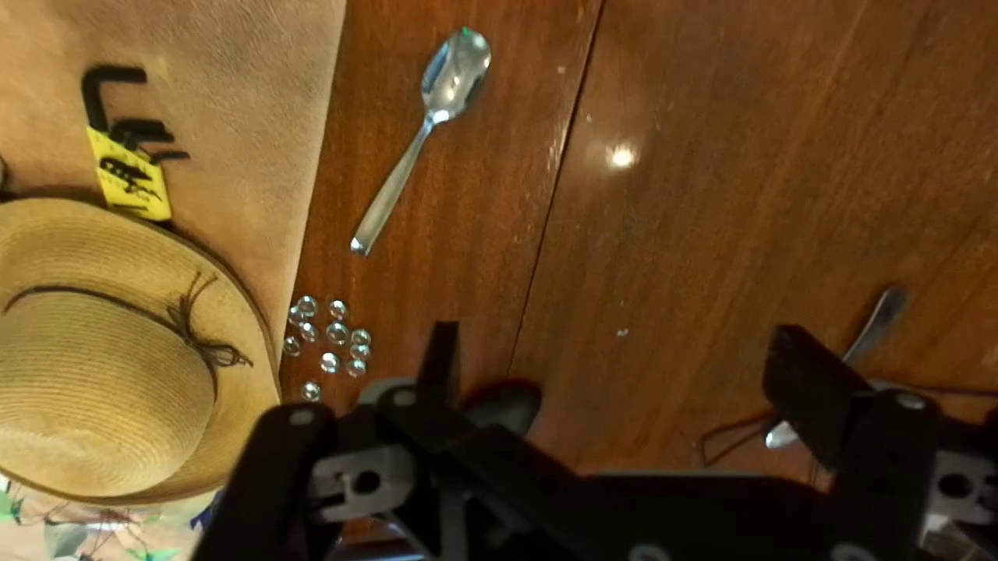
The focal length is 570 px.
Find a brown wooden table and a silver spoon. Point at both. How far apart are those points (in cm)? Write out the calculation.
Brown wooden table: pixel (702, 195), depth ≈ 43.4 cm
Silver spoon: pixel (420, 132), depth ≈ 42.7 cm
Gap in the image plane ≈ 21.7 cm
Depth gap = 43.4 - 42.7 = 0.7 cm
Distance = √(gap in the image plane² + depth gap²) = √(21.7² + 0.7²) = 21.7 cm
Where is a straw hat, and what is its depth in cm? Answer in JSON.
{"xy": [100, 374], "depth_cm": 42.8}
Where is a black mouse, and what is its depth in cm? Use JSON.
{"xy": [507, 404], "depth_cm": 52.8}
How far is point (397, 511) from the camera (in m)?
0.115
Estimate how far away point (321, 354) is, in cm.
54.9
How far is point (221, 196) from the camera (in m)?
0.468
